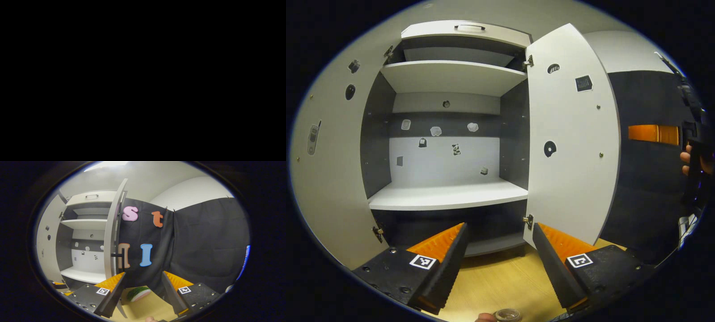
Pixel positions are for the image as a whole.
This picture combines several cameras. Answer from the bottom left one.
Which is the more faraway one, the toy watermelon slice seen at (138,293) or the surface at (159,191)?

surface at (159,191)

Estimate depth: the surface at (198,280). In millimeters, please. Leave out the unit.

555

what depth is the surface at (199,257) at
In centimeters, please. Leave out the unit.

62.8

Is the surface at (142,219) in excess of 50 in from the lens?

No.

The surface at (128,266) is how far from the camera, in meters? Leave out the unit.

0.771

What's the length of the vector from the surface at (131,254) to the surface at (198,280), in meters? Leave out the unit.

0.892

